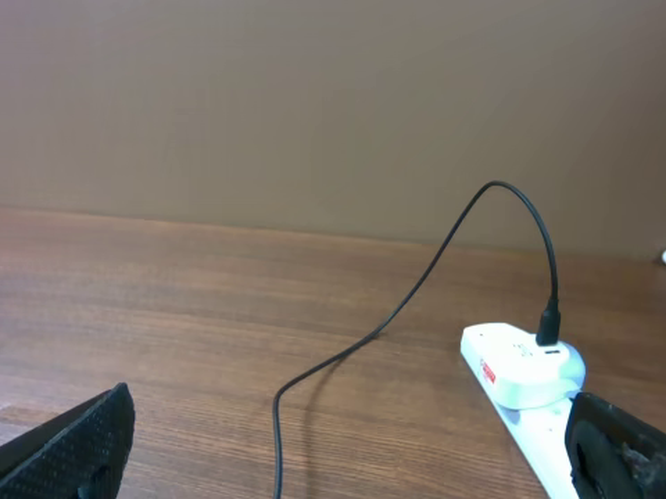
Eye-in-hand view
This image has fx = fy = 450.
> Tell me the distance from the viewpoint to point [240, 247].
Estimated at 60.3 cm.
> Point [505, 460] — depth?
29.9 cm.
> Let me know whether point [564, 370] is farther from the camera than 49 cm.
No
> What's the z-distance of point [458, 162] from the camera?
I'd say 56.5 cm.
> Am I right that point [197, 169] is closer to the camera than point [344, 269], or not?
No
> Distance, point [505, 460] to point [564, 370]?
My estimate is 7.3 cm.
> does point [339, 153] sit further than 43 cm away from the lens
Yes
